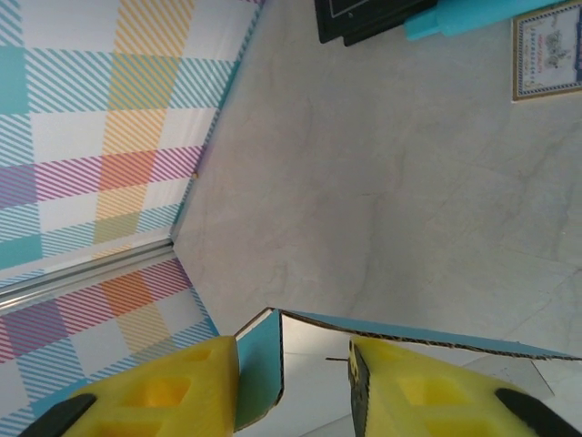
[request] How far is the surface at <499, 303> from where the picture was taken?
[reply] It's 12.9 in away.
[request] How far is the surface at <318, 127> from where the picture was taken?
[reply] It's 17.0 in away.
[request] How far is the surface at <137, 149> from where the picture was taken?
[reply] It's 22.5 in away.
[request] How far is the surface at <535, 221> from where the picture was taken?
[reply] It's 11.5 in away.
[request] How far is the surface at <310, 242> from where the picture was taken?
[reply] It's 19.4 in away.
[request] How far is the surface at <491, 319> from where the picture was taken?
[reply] It's 13.2 in away.
